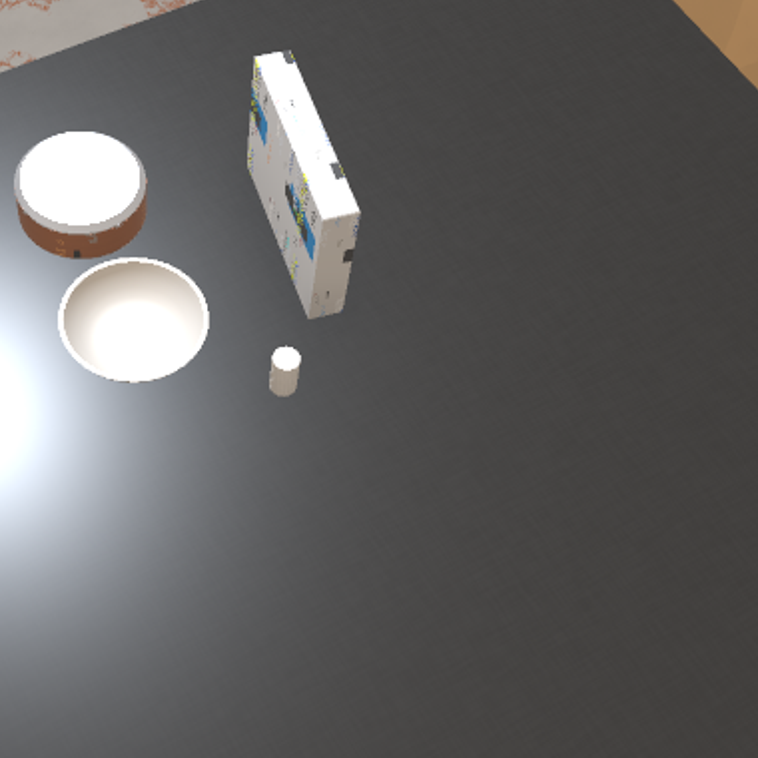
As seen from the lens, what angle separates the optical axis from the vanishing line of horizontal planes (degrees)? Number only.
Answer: 57
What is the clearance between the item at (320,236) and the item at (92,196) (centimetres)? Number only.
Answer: 8
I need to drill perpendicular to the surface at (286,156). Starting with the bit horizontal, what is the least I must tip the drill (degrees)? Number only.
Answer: 2
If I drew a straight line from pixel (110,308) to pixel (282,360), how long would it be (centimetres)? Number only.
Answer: 12
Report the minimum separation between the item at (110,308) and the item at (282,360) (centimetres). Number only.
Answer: 4
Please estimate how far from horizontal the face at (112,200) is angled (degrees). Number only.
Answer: 0
